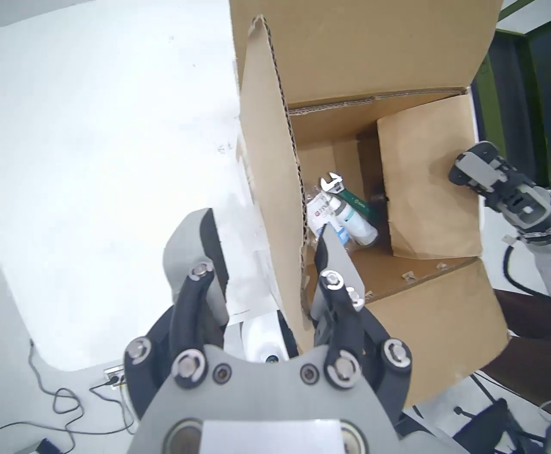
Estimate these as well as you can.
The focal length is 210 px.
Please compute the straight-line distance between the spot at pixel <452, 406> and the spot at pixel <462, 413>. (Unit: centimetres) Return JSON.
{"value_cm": 14.2}
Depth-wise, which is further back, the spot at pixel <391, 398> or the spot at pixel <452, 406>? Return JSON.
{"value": "spot at pixel <452, 406>"}
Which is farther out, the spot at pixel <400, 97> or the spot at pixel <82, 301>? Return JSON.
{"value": "spot at pixel <82, 301>"}
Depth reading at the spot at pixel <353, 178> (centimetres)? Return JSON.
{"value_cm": 36.9}
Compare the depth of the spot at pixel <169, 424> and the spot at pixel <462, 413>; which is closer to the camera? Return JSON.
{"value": "spot at pixel <169, 424>"}
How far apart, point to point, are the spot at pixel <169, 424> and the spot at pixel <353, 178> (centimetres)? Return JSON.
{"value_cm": 39.4}
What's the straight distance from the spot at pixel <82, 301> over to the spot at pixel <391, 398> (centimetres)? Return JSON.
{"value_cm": 44.1}
